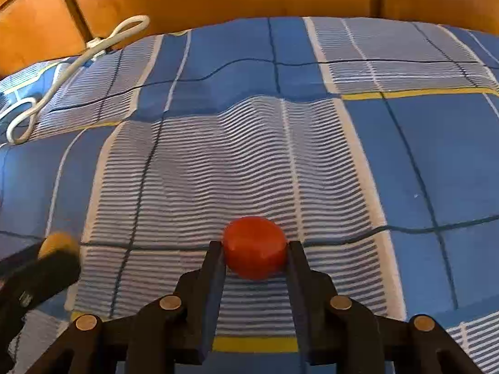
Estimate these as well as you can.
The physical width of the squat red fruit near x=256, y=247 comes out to 1.1 inches.
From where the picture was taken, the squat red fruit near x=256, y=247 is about 4.3 inches away.
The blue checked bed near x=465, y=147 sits 5.7 inches from the camera.
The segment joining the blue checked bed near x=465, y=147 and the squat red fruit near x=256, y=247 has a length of 5.9 inches.
